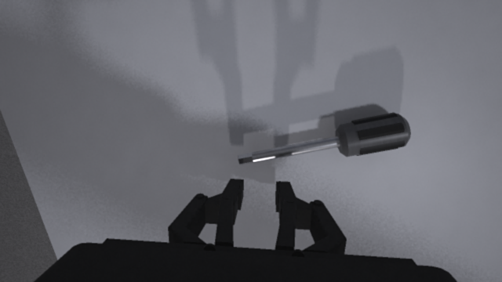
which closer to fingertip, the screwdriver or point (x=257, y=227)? Point (x=257, y=227).
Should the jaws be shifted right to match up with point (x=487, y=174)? Yes.
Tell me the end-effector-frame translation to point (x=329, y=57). 4.4 cm to the right; 8.6 cm up; 1.8 cm forward.
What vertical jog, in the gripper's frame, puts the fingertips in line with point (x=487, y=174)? 0.9 cm up.
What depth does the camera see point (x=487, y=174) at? About 17.2 cm.
